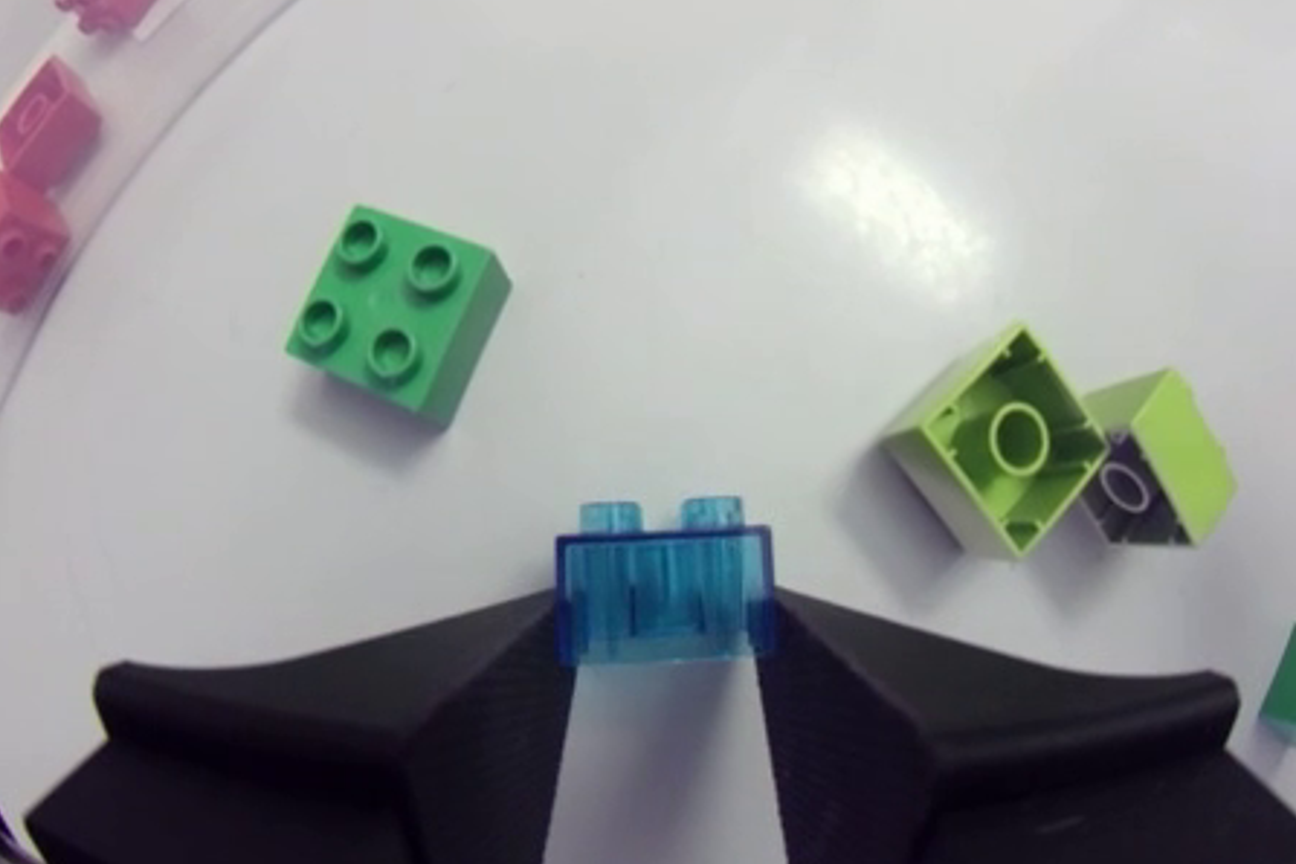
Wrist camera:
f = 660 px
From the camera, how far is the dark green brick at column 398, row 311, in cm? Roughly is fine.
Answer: I'd say 11 centimeters.
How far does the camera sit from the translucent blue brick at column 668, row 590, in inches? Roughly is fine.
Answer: Maybe 4 inches.
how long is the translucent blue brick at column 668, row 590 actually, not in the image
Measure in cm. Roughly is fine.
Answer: Probably 3 centimeters.
